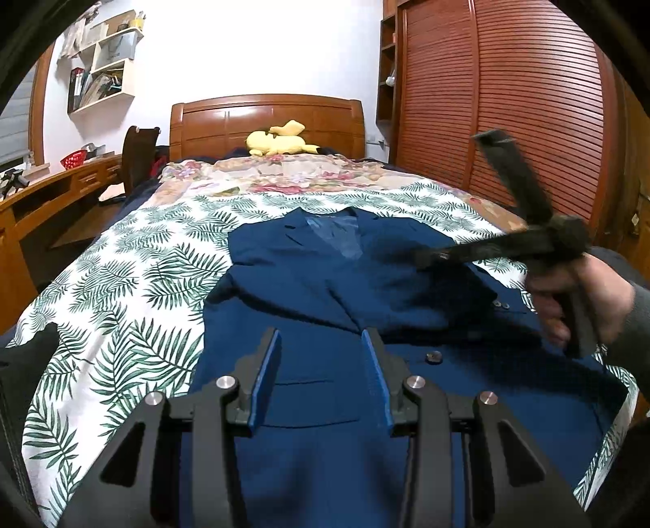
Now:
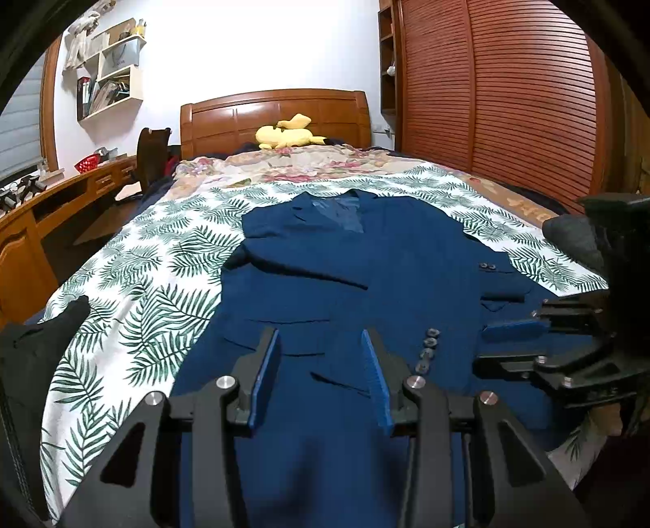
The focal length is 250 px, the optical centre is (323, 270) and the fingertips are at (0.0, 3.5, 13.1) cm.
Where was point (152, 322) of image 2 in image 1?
[125, 368]
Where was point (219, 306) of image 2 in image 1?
[201, 352]
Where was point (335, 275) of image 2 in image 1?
[328, 317]
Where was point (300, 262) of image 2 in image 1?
[290, 301]
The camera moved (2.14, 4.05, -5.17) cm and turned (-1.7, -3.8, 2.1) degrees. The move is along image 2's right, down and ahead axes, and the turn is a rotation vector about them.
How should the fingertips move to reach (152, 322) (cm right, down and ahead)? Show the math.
Match in image 1: (125, 368)
Lens distortion: too large to triangulate
Depth by eye ≈ 26.0 cm
Right of the camera ≈ -21.9 cm
Down from the camera ≈ 6.7 cm
Offset = (right, down, depth) − fingertips = (-21.9, 6.7, 26.0) − (0.0, 3.5, 13.1) = (-21.9, 3.2, 12.9) cm
Between the fingers? no
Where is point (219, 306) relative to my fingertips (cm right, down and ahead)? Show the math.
Match in image 1: (201, 352)
Lens distortion: too large to triangulate
Depth by eye ≈ 27.9 cm
Right of the camera ≈ -12.5 cm
Down from the camera ≈ 4.3 cm
Offset = (right, down, depth) − fingertips = (-12.5, 4.3, 27.9) − (0.0, 3.5, 13.1) = (-12.5, 0.8, 14.8) cm
Between the fingers? no
